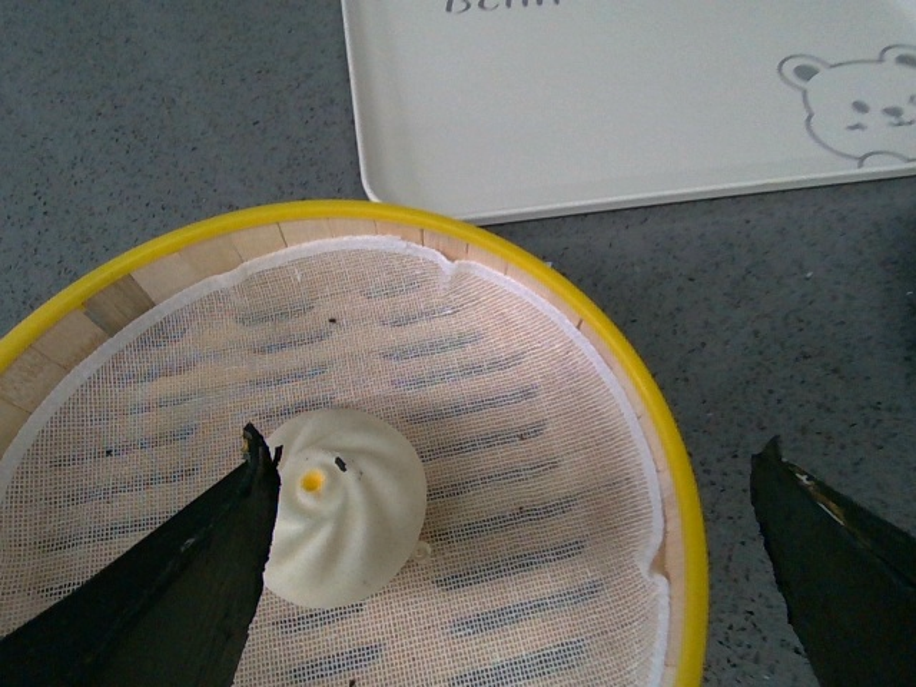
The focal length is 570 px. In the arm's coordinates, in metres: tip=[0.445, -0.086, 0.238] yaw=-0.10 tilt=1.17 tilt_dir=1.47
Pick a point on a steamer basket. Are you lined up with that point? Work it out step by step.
Steamer basket: at (630, 375)
Going straight down, the gripper lands at: (483, 600)
Error right in the picture ≈ 0.044 m
Error up in the picture ≈ 0.056 m
Picture right, in the arm's axes = (cos(yaw), sin(yaw)) = (cos(-0.10), sin(-0.10)) = (0.995, -0.100)
Picture up, in the arm's axes = (-sin(yaw), cos(yaw)) = (0.100, 0.995)
Move = error right × picture right + error up × picture up = 0.044 × (0.995, -0.100) + 0.056 × (0.100, 0.995) = (0.049, 0.051) m
Target = tip + move = (0.445, -0.086) + (0.049, 0.051) = (0.494, -0.035) m
Length of the move = √(0.049² + 0.051²) = 0.071 m
Lined up (within 0.02 m)? 0.071 ≥ 0.02, so no
